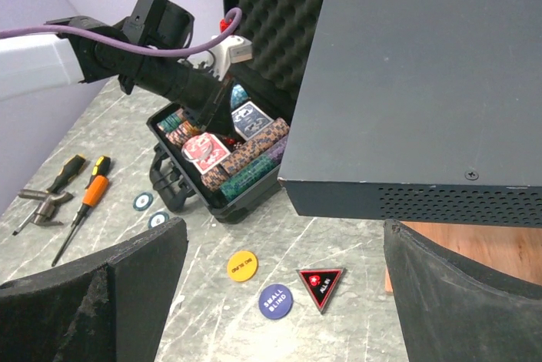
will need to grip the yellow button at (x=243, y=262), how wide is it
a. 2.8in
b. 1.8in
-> b
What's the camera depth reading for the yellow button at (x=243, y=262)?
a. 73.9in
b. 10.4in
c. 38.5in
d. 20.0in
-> d
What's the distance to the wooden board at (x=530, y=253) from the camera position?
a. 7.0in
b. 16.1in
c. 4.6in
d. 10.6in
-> b
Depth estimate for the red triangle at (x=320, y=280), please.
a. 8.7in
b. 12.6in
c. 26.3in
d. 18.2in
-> d
